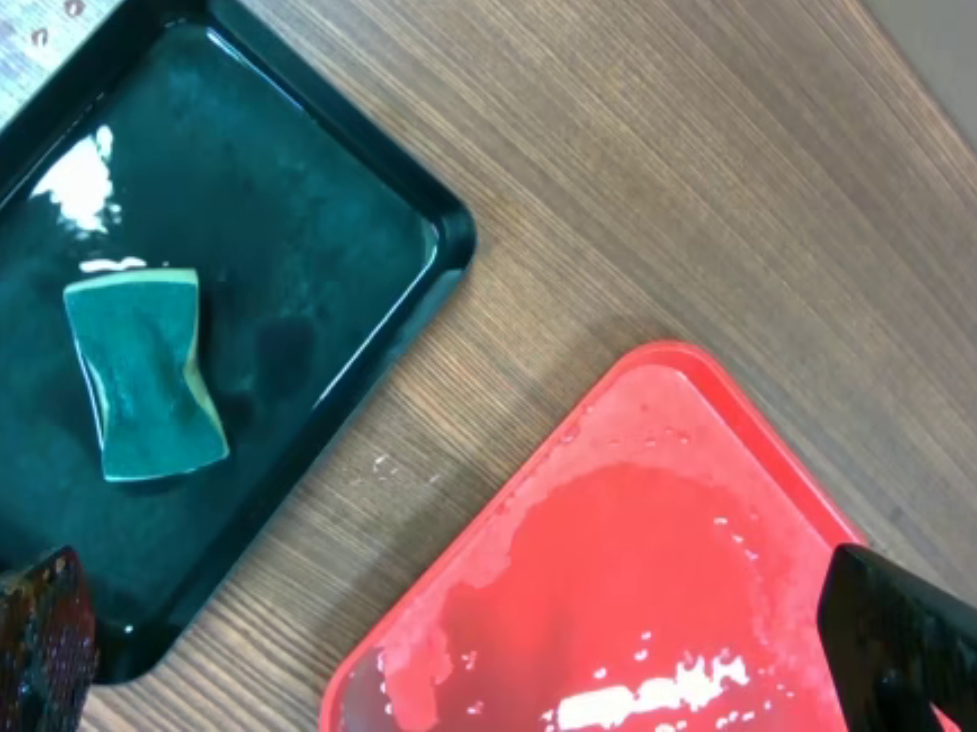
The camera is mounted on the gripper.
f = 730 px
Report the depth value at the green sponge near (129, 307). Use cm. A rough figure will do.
31 centimetres
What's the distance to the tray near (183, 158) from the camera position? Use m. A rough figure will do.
0.35 metres
